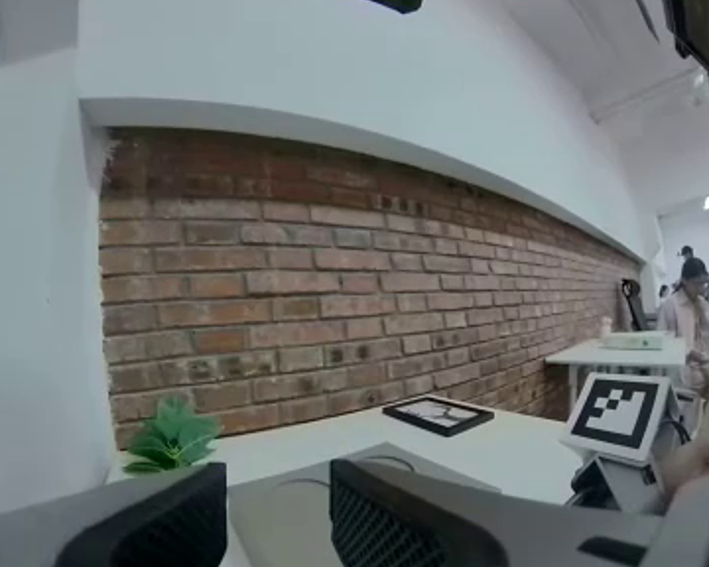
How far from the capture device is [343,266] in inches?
29.81

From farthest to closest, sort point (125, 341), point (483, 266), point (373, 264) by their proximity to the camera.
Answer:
point (483, 266)
point (373, 264)
point (125, 341)

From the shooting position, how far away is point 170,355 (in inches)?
19.26

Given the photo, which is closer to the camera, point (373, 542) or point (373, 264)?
point (373, 542)

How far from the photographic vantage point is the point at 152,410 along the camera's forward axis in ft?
1.471

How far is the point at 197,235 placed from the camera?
1.850 ft

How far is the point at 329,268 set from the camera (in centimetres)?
73.3

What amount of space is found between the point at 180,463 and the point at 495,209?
53.26 inches

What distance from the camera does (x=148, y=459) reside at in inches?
13.68

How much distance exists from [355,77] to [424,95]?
0.809 ft

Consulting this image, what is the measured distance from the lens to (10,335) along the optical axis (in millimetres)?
174

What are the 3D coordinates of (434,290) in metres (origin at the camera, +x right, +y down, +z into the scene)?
(0.245, 0.019, 0.930)

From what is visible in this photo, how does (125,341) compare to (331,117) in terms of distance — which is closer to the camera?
(125,341)

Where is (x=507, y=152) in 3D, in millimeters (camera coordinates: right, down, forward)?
(573, -481, 1063)

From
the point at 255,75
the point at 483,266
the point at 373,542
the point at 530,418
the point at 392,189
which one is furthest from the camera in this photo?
the point at 483,266

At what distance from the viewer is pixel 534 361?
126.1 centimetres

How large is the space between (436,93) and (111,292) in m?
1.021

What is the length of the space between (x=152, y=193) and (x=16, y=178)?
332 mm

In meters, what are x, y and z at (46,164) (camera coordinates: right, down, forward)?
(-0.394, -0.181, 0.253)

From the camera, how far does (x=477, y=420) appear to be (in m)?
0.580

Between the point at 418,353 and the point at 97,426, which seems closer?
the point at 97,426

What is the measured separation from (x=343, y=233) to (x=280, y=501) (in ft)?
2.082

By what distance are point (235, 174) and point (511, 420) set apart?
81.1cm
